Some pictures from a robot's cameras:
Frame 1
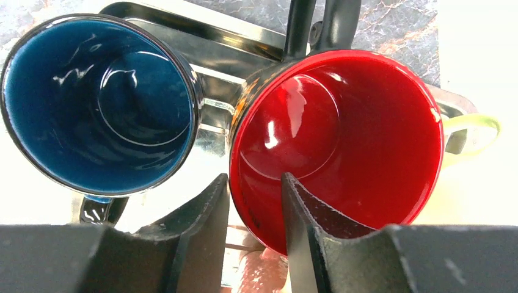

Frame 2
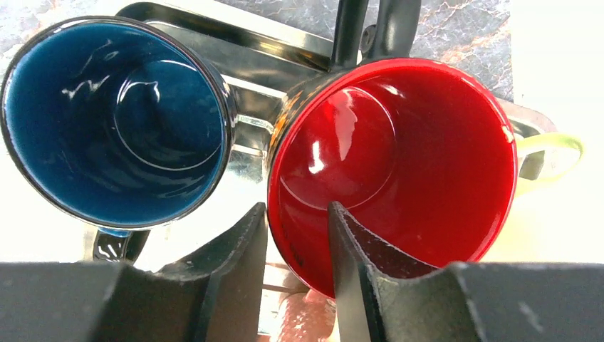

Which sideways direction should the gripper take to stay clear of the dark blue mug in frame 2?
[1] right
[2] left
1

